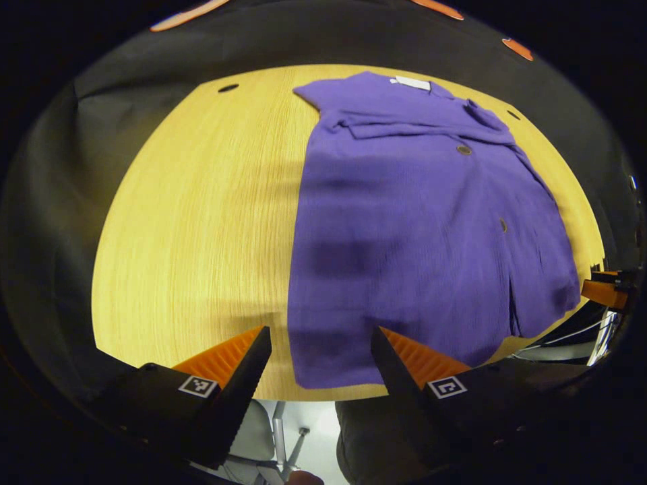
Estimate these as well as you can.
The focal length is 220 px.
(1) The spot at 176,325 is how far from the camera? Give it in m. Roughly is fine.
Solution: Estimated at 0.18m.
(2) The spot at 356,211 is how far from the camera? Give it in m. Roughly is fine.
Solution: Estimated at 0.21m.
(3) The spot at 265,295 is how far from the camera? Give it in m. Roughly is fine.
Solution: Estimated at 0.20m.
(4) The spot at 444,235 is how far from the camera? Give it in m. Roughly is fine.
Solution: Estimated at 0.20m.
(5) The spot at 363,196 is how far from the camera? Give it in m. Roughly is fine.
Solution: Estimated at 0.22m.
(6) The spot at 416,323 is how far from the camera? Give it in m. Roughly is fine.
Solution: Estimated at 0.17m.
